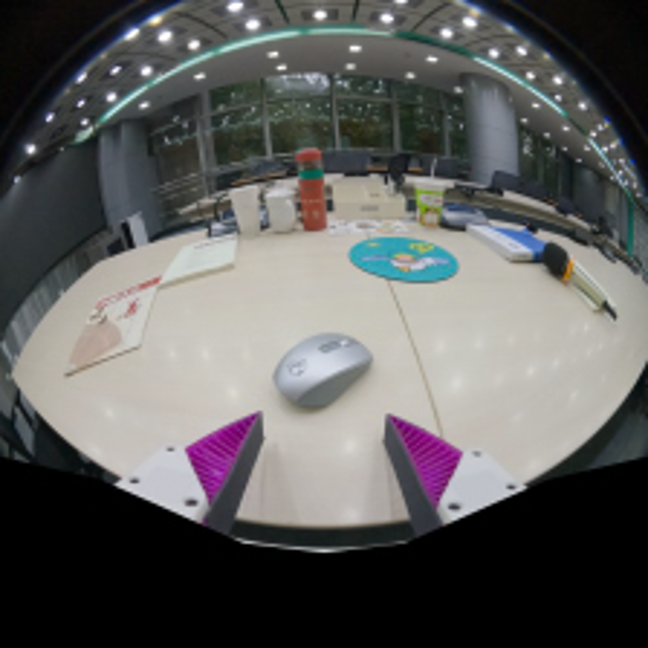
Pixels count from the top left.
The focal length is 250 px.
the spot at pixel (209, 334) or the spot at pixel (406, 125) nearer to camera
[A] the spot at pixel (406, 125)
[B] the spot at pixel (209, 334)
B
the spot at pixel (432, 276) or the spot at pixel (380, 386) nearer to camera
[A] the spot at pixel (380, 386)
[B] the spot at pixel (432, 276)
A
the spot at pixel (157, 177) or the spot at pixel (276, 264) nearer to camera
[A] the spot at pixel (157, 177)
[B] the spot at pixel (276, 264)
B
is the spot at pixel (496, 201) further away than 83 cm from cam
[A] No
[B] Yes
B
